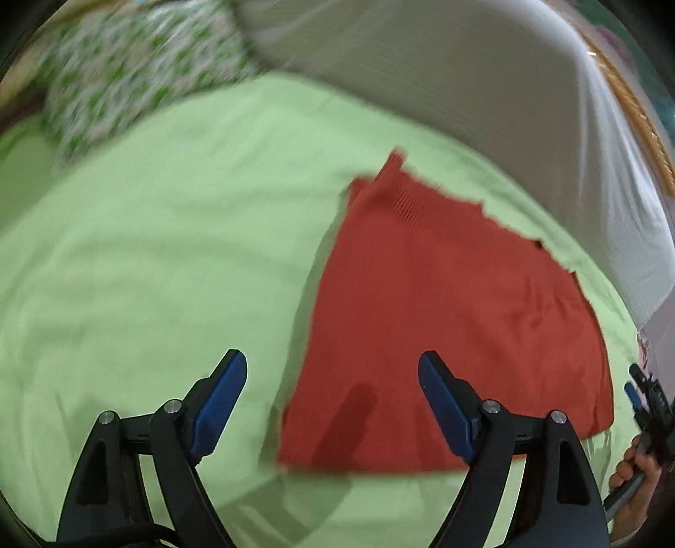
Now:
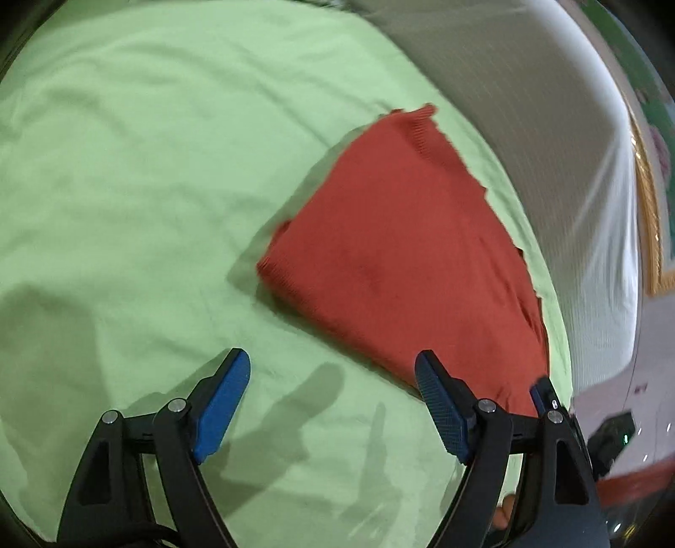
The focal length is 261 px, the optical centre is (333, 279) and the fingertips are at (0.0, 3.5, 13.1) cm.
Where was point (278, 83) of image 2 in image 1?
[223, 224]
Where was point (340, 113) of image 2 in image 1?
[300, 223]
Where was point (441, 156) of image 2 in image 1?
[430, 212]
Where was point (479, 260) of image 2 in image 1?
[494, 283]
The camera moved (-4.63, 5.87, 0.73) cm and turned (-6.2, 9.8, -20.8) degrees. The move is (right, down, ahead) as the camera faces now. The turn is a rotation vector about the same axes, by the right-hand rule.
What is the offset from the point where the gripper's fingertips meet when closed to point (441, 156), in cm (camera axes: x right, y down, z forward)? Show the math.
Match in image 1: (430, 212)
Lens distortion: too large to triangulate
Estimated depth ≈ 22.4 cm
Right of the camera ≈ 10.9 cm
Down from the camera ≈ -12.3 cm
Offset = (right, down, depth) − fingertips = (10.9, -12.3, 22.4) − (0.0, 3.5, 13.1) = (10.9, -15.8, 9.3) cm
Would the fingertips close on that exact spot? no
